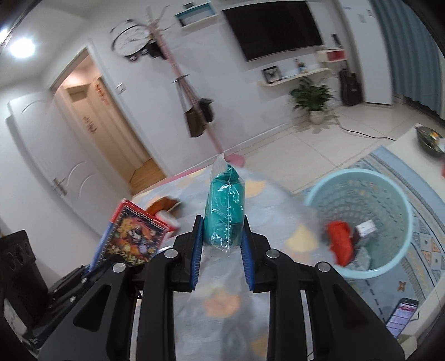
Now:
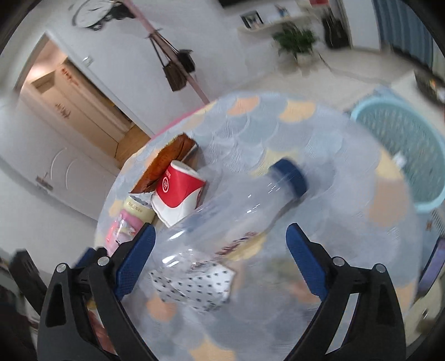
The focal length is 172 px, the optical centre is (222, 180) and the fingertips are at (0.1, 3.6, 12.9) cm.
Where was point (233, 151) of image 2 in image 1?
[200, 212]
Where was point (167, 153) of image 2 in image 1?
[157, 205]
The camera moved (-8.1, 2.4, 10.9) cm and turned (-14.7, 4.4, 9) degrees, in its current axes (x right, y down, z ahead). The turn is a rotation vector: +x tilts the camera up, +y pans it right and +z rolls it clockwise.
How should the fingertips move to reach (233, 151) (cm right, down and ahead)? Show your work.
Match in image 1: (200, 212)
Lens distortion: small
Corrected for the turn = (200, 212) rotated by (14.7, -4.4, -9) degrees = (189, 172)
Disparity in x = 189 - 233 = -44 px
Pixels from centre = 189 - 222 = -33 px
Depth = (focal length × move right - pixels from centre × move ahead) / disparity = (172 × (-8.1) - (-33) × 10.9) / (-44) = (-1393.2 - (-359.7)) / (-44) = -1033.5 / (-44) = 23.5 cm
Right of the camera = (x - centre x) × depth / focal length = (233 - 222) × 23.5 / 172 = 1.5 cm
Down from the camera = (y - centre y) × depth / focal length = (151 - 180) × 23.5 / 172 = -4.0 cm
From the fingertips = (right, down, depth) - fingertips = (1.5, -4.0, 23.5) - (0.1, 3.6, 12.9) = (1.4, -7.6, 10.6) cm
Between the fingers? no
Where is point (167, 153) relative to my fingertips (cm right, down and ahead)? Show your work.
Match in image 1: (157, 205)
Lens distortion: too large to triangulate
Depth ≈ 20.0 cm
Right of the camera ≈ -6.6 cm
Down from the camera ≈ -3.2 cm
From the fingertips = (right, down, depth) - fingertips = (-6.6, -3.2, 20.0) - (0.1, 3.6, 12.9) = (-6.7, -6.8, 7.1) cm
Between the fingers? no
